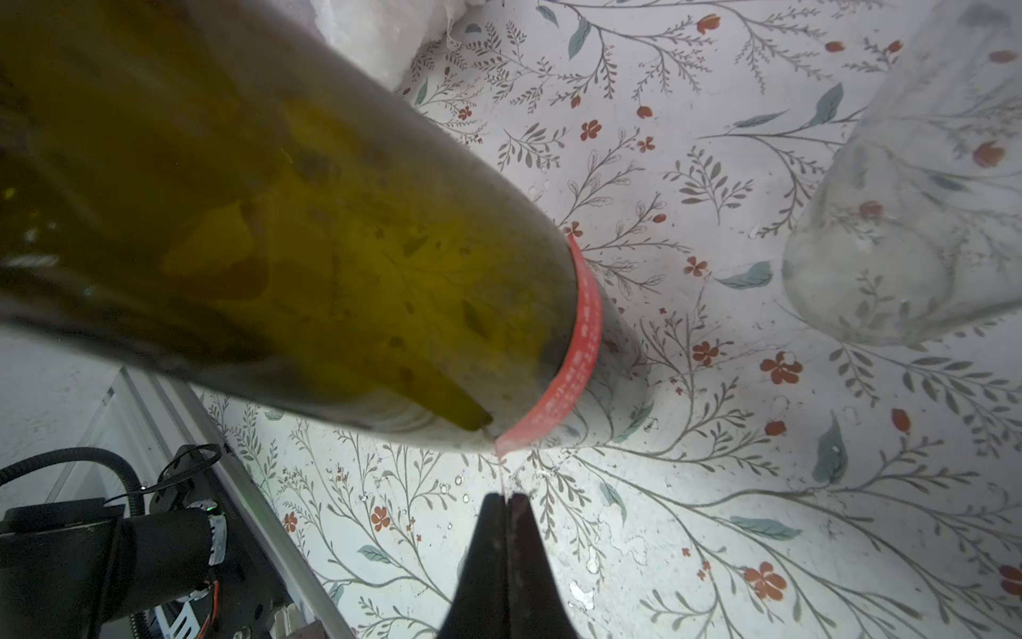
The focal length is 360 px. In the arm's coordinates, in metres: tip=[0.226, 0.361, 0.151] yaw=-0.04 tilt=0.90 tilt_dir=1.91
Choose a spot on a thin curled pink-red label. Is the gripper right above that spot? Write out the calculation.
Thin curled pink-red label: pixel (516, 440)
Spot straight below the gripper: (606, 484)
Gap right in the image ≈ -0.001 m
Gap up in the image ≈ 0.018 m
Image right, in the arm's axes = (cos(yaw), sin(yaw)) = (cos(-0.04), sin(-0.04)) = (0.999, -0.040)
Image up, in the arm's axes = (-sin(yaw), cos(yaw)) = (0.040, 0.999)
Move = gap right × image right + gap up × image up = -0.001 × (0.999, -0.040) + 0.018 × (0.040, 0.999) = (0.000, 0.018) m
Target = tip + move = (0.226, 0.361) + (0.000, 0.018) = (0.226, 0.379) m
Distance to move = √(0.000² + 0.018²) = 0.018 m
Lined up (within 0.02 m)? 0.018 < 0.02, so yes
